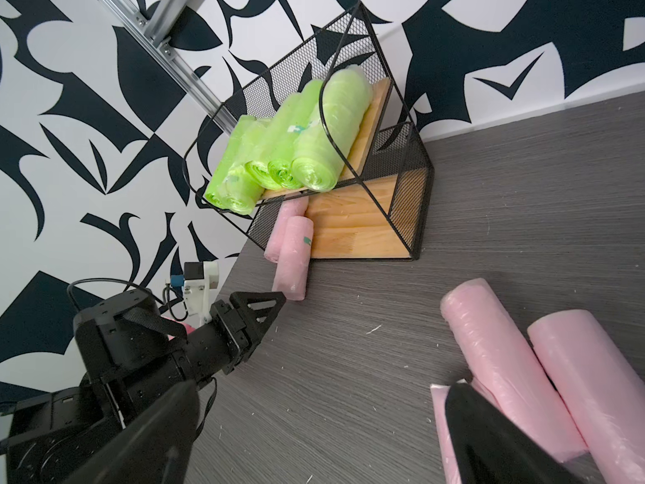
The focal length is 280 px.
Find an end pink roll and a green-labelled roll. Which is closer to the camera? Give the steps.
End pink roll: pixel (298, 233), depth ≈ 49.1 cm
Green-labelled roll: pixel (318, 164), depth ≈ 27.7 cm
Depths: 27.7 < 49.1
Answer: green-labelled roll
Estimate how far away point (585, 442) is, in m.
0.192
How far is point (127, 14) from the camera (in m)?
0.563
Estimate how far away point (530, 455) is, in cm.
6.5
